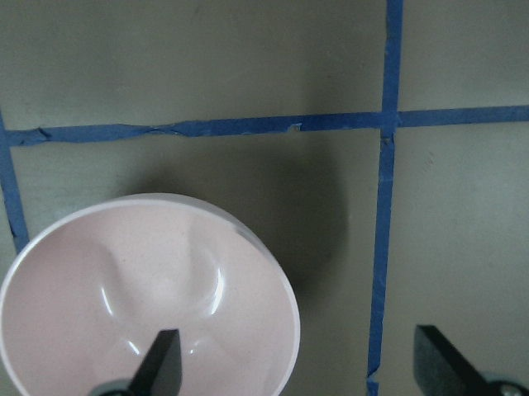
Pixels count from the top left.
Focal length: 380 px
Robot, how far forward along the tool axis is the deep pink bowl seen at (x=125, y=280) from your fingertips (mm)?
Answer:
Roughly 94 millimetres ahead of the tips.
Should the hand be moved left or right to match up with the deep pink bowl seen at (x=125, y=280)?
Answer:
That's left.
